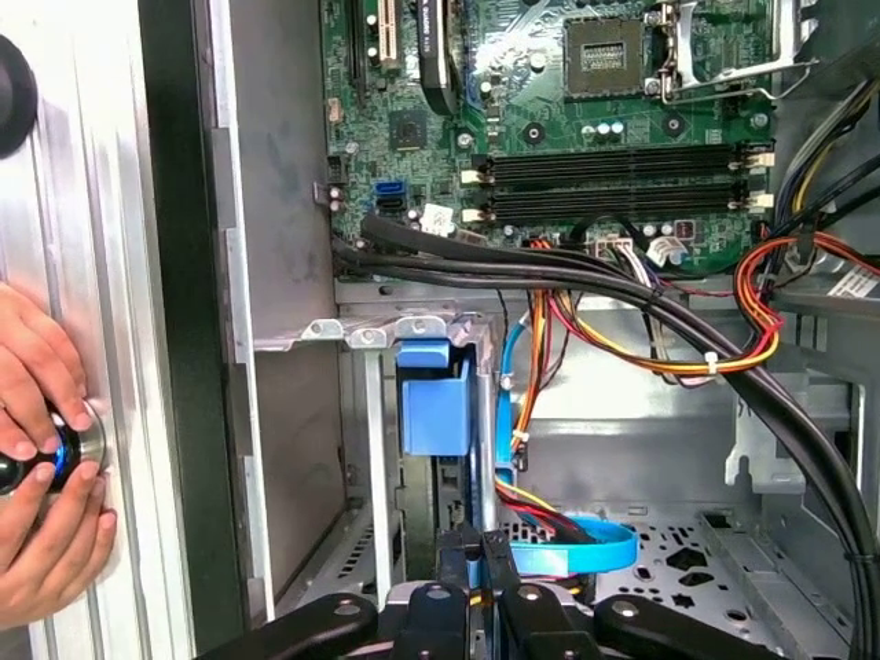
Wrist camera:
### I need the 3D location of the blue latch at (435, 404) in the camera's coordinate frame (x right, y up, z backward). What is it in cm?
-0.2, -2.3, -18.4

